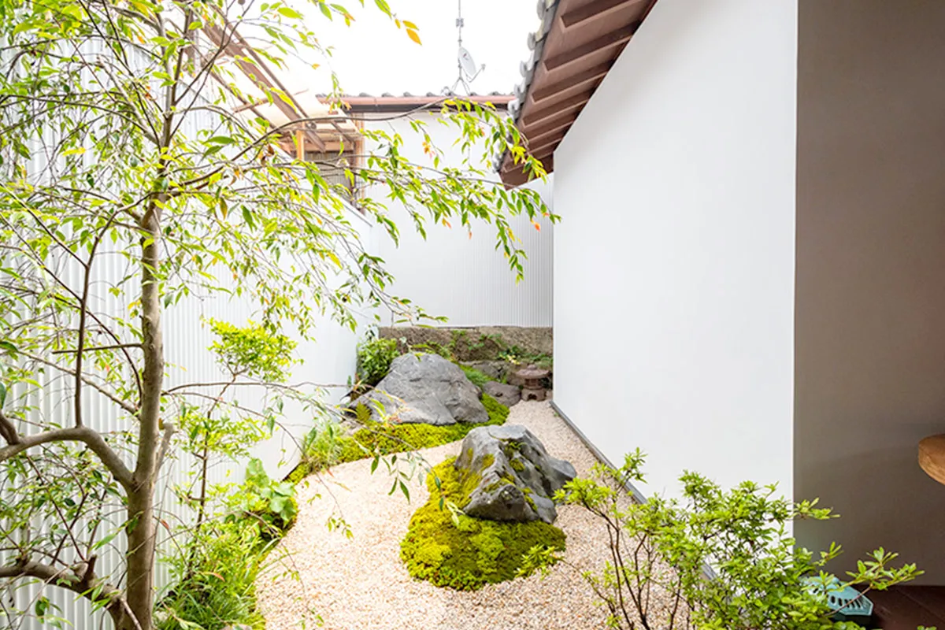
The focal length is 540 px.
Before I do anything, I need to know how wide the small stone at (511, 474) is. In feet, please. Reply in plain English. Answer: The width across the small stone at (511, 474) works out to 2.3 ft.
